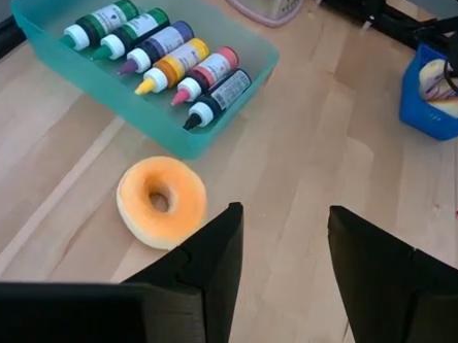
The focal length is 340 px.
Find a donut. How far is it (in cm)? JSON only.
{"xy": [160, 176], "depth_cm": 33.7}
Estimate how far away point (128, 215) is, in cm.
30.9
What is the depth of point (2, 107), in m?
0.356
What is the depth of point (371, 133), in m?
0.515
